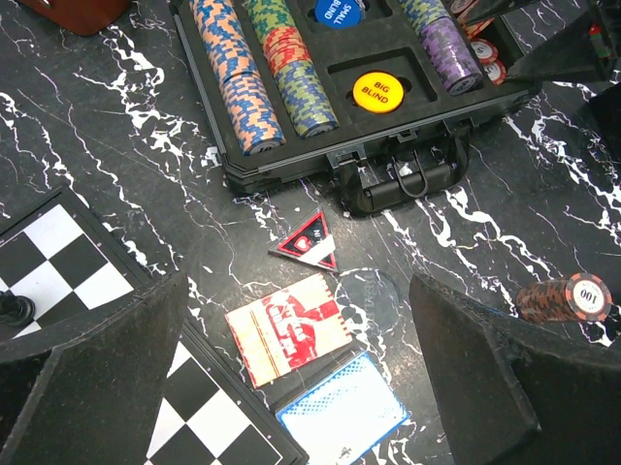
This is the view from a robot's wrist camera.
Prompt: Answer this for the image: the surface at column 271, row 406 closer to the camera than the surface at column 552, row 449? Answer yes or no.
Response: no

Prompt: Please report the distance between the lens and the surface at column 569, row 422.
Response: Looks like 6 cm.

Prompt: Estimate the camera's range to the surface at column 134, row 383.
Response: Somewhere near 10 cm.

Prompt: Next, the distance between the surface at column 552, row 449 and the surface at column 156, row 373.
Response: Approximately 10 cm.

Prompt: I want to know how far the surface at column 193, row 239 is from the camera.
Response: The camera is 36 cm from the surface at column 193, row 239.

